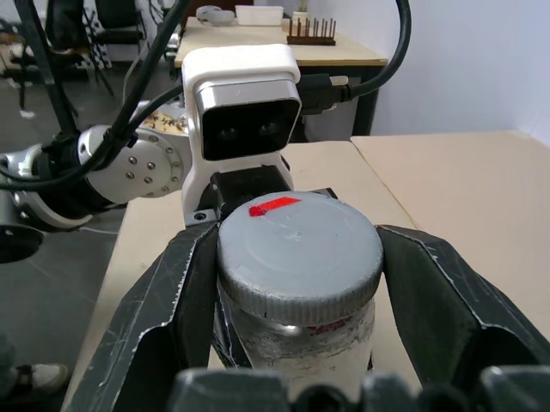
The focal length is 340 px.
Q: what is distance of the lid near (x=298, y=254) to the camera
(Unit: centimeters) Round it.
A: About 9 cm.
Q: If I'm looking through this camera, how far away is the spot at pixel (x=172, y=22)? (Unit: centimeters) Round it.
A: 15 cm.
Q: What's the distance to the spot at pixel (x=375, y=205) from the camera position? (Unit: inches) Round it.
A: Approximately 19 in.
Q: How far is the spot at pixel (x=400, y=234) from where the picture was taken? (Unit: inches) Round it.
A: Somewhere near 4 in.
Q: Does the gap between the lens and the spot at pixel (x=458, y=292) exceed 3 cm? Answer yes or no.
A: Yes
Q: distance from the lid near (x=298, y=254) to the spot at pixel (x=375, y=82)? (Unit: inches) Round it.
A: Best guess: 4 in.
